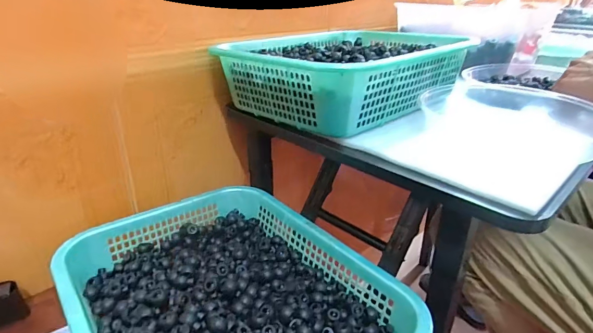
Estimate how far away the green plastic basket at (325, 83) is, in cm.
61.4
